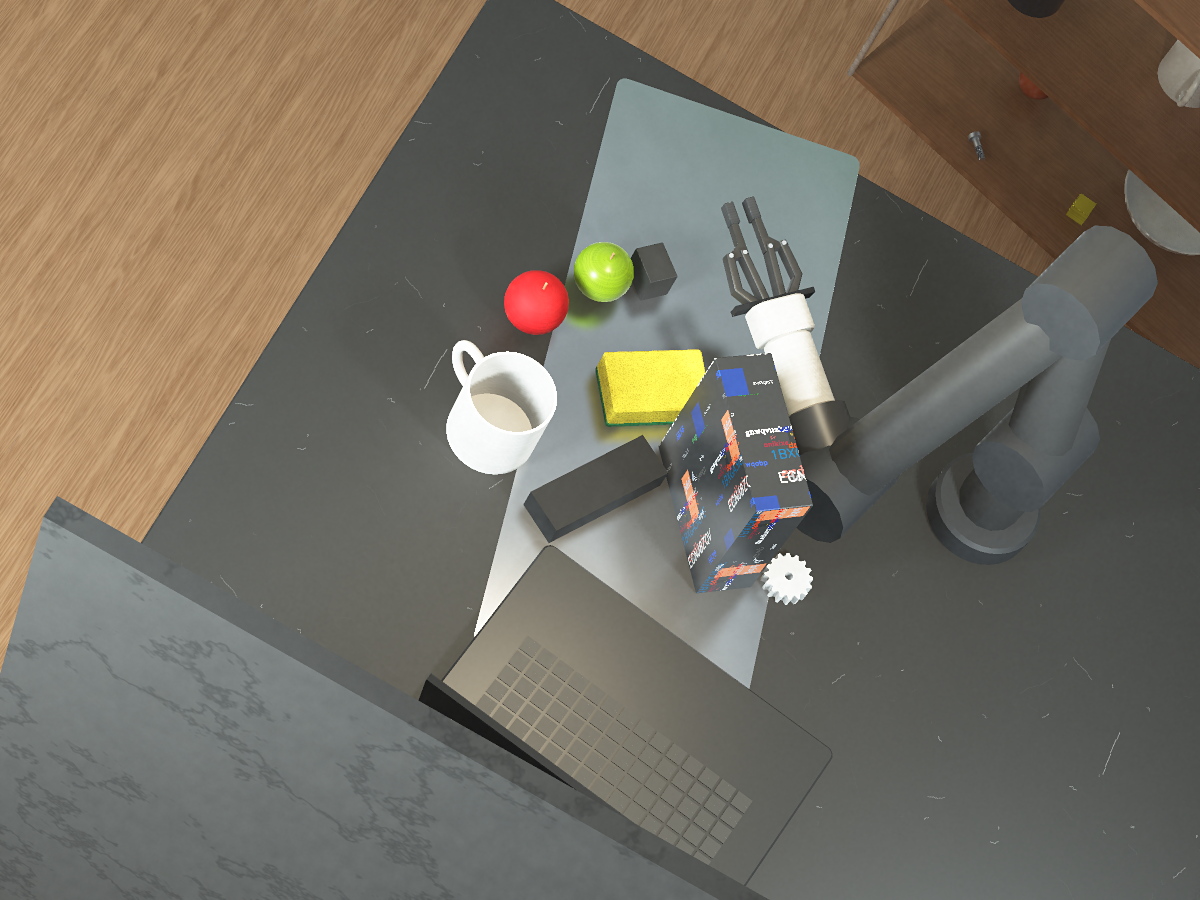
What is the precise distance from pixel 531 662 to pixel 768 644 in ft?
0.805

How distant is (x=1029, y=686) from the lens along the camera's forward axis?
3.241 meters

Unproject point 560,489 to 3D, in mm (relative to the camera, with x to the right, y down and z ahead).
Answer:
(-38, 38, 3163)

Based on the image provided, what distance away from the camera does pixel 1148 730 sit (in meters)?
3.255

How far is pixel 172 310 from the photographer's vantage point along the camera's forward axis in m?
4.227

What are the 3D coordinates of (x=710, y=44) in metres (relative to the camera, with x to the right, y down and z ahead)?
(0.156, -0.573, 4.634)

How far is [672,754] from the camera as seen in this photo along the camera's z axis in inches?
121.72

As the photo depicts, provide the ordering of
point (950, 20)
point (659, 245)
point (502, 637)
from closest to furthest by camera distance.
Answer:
point (502, 637), point (659, 245), point (950, 20)

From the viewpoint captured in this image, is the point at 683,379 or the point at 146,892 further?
the point at 683,379

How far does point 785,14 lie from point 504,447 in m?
1.716

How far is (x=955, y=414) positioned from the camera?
10.043 ft

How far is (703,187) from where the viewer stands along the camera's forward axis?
339.5 cm

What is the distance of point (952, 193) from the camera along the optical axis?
182.39 inches

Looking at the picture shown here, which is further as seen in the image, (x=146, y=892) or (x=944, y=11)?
(x=944, y=11)

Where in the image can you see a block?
(595, 488)

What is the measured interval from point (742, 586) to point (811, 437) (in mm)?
162

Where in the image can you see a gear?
[785, 586]

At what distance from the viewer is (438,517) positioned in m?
3.150

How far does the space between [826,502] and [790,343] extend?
167mm
